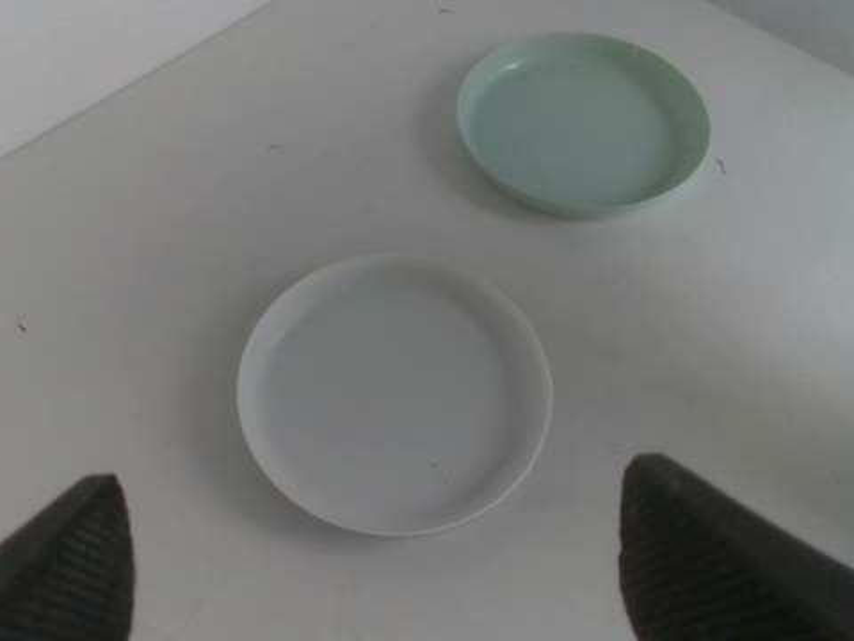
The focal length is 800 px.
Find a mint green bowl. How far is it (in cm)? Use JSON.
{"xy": [582, 114], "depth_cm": 67.5}
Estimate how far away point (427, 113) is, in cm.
69.0
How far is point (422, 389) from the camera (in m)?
0.517
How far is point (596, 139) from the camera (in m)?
0.654
